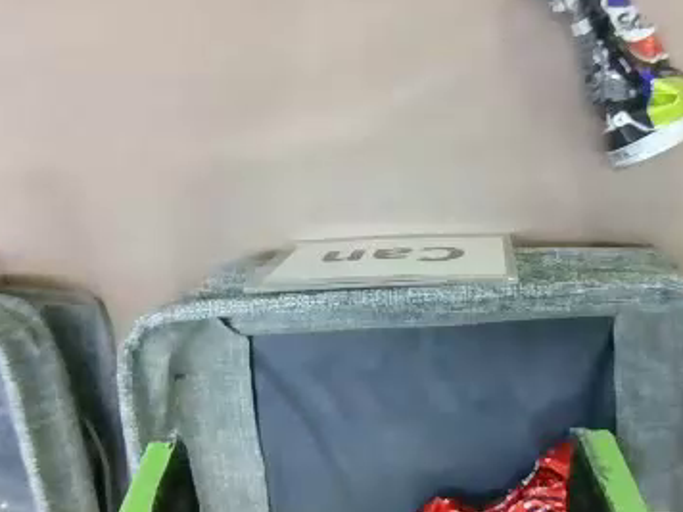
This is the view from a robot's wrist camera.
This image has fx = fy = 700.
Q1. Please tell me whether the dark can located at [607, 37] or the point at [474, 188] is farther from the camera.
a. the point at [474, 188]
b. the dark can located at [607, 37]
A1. a.

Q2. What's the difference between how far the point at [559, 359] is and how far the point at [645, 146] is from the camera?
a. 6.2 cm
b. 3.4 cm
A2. a.

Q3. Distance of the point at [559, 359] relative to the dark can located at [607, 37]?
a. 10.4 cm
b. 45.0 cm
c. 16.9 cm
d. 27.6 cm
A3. c.

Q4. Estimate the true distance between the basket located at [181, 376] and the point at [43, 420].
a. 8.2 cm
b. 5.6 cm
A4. a.

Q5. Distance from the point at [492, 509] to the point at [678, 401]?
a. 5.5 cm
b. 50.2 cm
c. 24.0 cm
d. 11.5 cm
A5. d.

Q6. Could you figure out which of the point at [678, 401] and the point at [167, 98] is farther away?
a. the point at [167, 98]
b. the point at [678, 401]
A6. a.

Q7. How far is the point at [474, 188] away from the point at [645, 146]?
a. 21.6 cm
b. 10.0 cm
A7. b.

